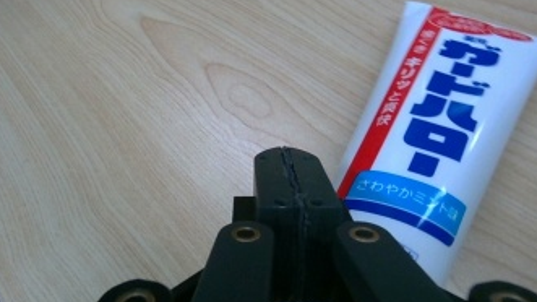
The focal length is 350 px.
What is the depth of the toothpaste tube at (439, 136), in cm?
11.3
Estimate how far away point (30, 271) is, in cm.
14.2
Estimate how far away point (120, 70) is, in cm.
18.3
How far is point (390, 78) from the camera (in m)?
0.132
